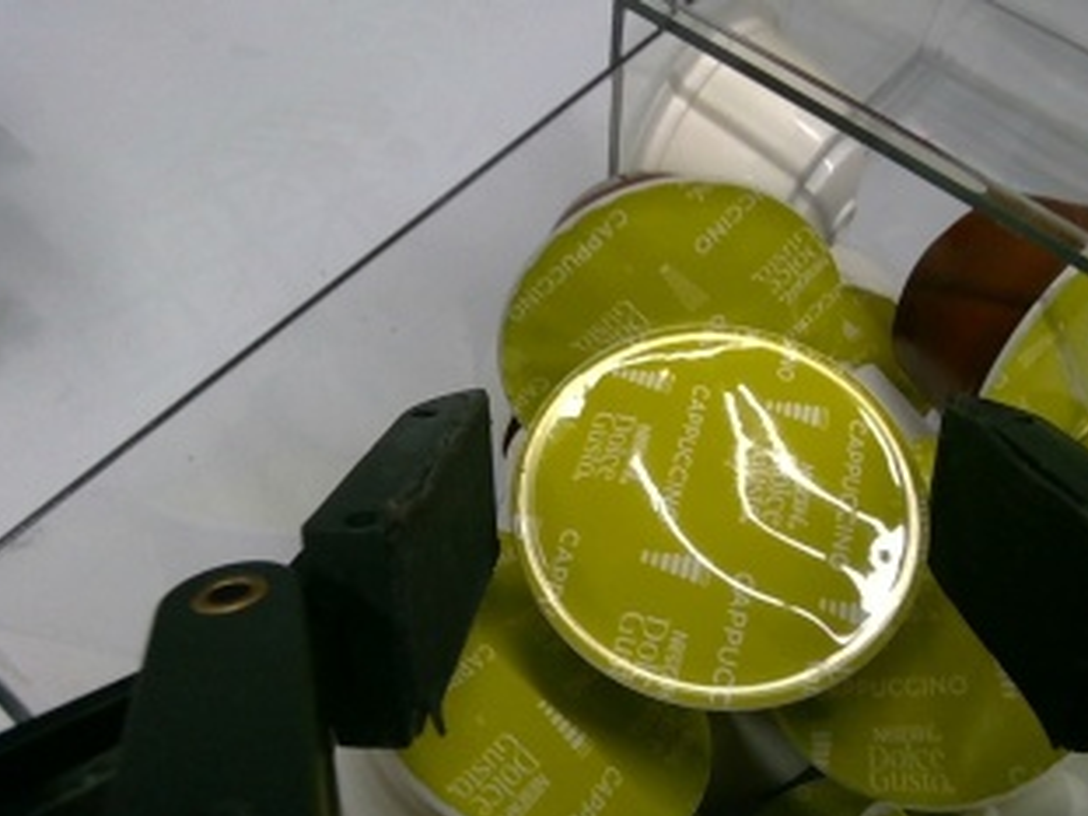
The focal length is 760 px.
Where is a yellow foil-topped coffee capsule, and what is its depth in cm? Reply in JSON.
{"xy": [718, 509], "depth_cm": 8.7}
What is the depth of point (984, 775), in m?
0.092
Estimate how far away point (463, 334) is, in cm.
21.2
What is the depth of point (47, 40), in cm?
25.6
